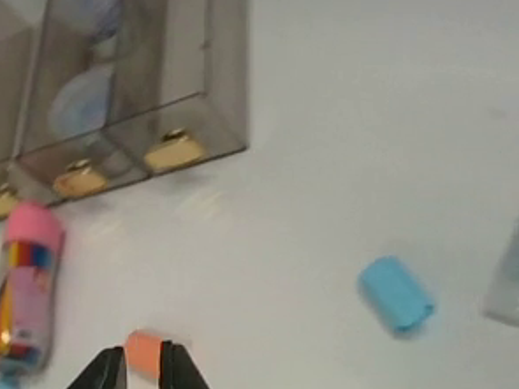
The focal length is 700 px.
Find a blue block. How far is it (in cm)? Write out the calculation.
Pixel: (396, 293)
Opposite edges: (369, 263), (421, 328)
Size in the image = √((421 − 369)² + (328 − 263)²) = 83 px
Actual size ≈ 4.3 cm
Depth = focal length × actual size ÷ size in the image = 700 × 4.3 ÷ 83 = 36.3 cm
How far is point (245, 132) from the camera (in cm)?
47.4
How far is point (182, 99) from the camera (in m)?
0.431
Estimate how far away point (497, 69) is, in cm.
39.6
